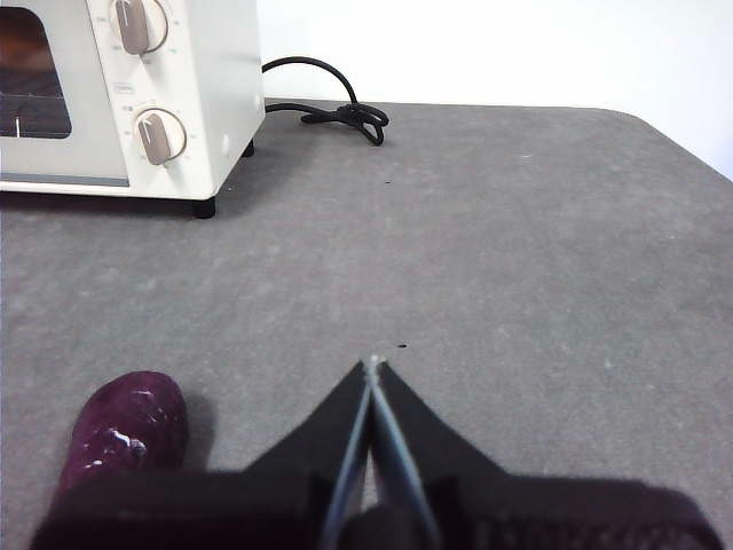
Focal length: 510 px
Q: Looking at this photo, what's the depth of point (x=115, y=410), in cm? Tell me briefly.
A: The estimated depth of point (x=115, y=410) from the camera is 21 cm.
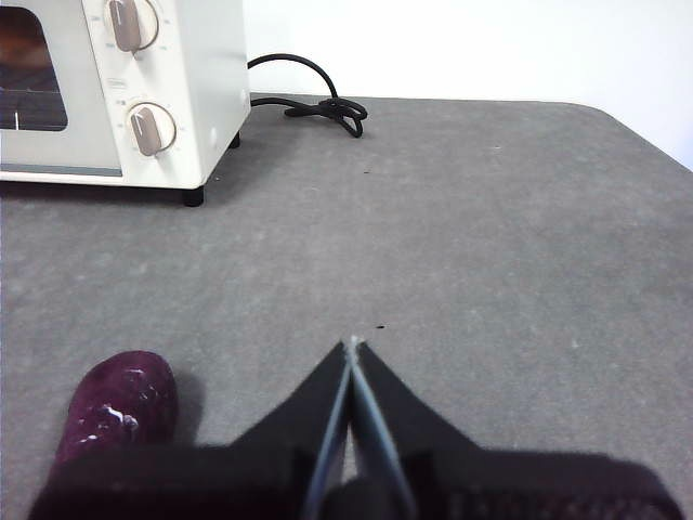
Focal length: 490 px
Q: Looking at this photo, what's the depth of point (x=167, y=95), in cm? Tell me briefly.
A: The estimated depth of point (x=167, y=95) from the camera is 36 cm.
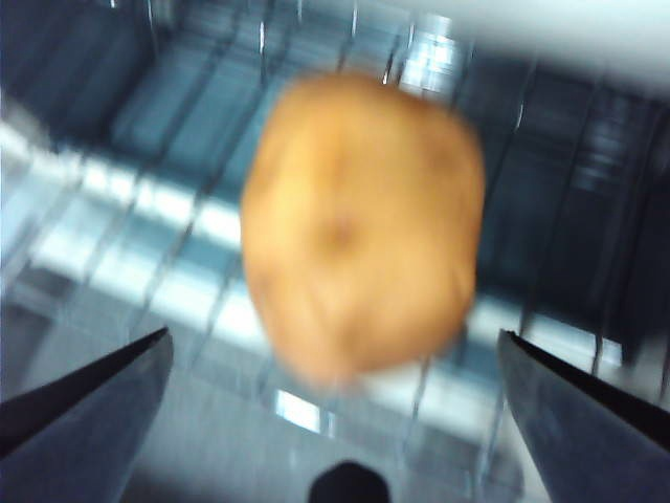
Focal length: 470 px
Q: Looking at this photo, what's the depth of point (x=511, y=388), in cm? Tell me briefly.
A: The estimated depth of point (x=511, y=388) from the camera is 10 cm.
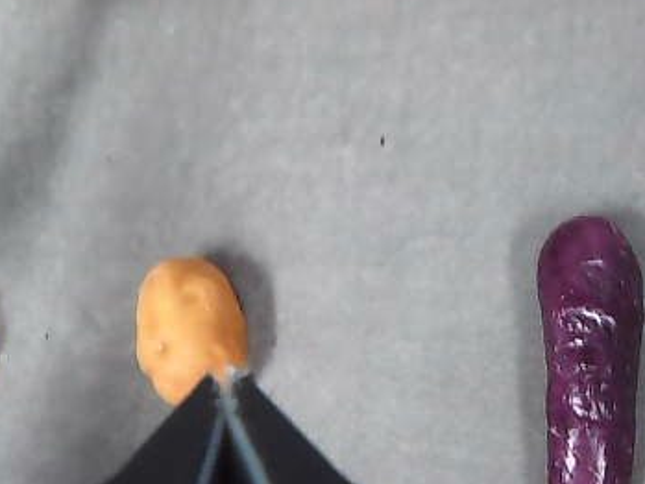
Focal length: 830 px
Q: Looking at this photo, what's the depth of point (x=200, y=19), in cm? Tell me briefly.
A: The estimated depth of point (x=200, y=19) from the camera is 60 cm.
